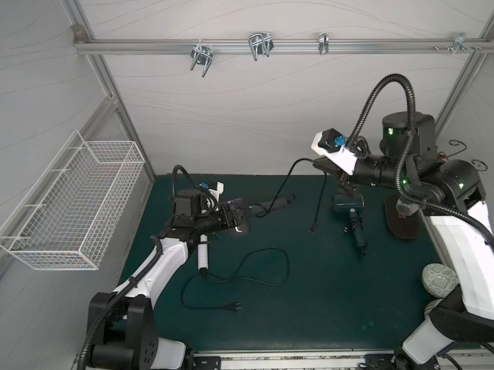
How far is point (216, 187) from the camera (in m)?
0.788
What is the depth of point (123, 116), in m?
0.993
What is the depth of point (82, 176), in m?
0.768
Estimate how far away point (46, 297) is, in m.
0.673
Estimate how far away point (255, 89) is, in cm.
94.0
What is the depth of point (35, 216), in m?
0.614
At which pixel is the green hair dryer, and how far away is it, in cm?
(362, 240), 99.1 cm
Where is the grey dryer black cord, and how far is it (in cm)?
(364, 285), 91.7 cm
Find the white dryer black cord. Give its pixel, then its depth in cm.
(237, 311), 85.6 cm
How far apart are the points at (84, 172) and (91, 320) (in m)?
0.507
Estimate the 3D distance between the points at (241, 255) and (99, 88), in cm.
74.1
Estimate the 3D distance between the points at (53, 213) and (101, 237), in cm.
16.1
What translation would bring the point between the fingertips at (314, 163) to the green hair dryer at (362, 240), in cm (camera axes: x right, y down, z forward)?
23.7, 22.4, 40.6
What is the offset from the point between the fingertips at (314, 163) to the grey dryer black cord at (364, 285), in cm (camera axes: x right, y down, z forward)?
21.8, 36.4, 33.2
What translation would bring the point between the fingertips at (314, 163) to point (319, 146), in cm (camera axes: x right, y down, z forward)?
-1.0, -1.1, -12.0
